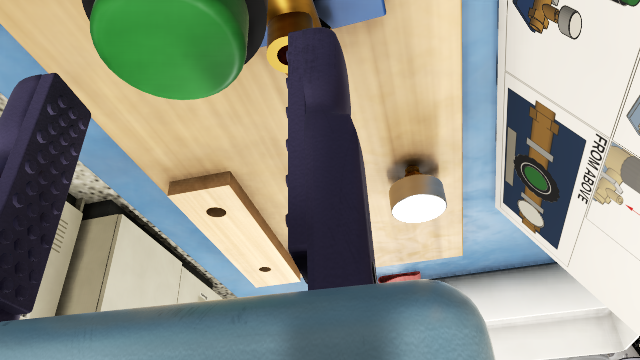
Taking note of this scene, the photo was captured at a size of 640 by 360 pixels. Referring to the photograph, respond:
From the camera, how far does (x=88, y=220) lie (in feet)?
6.455

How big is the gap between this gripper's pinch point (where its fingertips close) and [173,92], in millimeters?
33

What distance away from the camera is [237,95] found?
354mm

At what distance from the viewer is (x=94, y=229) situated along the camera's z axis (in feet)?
6.338

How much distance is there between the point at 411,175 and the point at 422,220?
0.158ft

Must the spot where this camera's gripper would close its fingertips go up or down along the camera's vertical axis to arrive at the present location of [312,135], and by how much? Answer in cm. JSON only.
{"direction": "down", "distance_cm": 2.1}

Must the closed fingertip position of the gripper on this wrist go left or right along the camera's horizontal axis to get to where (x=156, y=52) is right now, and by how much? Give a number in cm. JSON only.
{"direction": "left", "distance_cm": 3.2}

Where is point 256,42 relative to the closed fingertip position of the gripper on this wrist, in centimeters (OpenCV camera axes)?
(-1.0, -0.8, 1.4)

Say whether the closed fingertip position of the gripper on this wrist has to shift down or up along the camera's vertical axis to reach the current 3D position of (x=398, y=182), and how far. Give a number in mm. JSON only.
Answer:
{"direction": "down", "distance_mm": 31}

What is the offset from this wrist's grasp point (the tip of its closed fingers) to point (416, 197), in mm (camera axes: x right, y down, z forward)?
(87, 44, 282)

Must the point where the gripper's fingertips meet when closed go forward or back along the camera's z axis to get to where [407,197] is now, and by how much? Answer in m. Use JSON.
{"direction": "forward", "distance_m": 0.283}

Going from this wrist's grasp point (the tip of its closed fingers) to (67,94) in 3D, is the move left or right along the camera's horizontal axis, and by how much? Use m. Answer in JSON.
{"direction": "left", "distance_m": 0.056}

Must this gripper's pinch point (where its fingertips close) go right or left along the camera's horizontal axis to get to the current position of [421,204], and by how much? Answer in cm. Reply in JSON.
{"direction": "right", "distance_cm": 9.3}

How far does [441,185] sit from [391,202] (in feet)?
0.148

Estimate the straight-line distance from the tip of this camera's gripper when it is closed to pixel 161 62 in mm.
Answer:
32

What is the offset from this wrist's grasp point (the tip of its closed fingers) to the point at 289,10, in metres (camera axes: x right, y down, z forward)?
(-0.009, -0.056, 0.125)

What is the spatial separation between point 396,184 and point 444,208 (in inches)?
1.84

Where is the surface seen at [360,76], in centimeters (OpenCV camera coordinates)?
(2.9, -7.4, 34.3)

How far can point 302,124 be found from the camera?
0.092m

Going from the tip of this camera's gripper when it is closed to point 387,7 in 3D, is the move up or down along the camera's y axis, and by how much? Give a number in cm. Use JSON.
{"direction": "up", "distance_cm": 7.8}
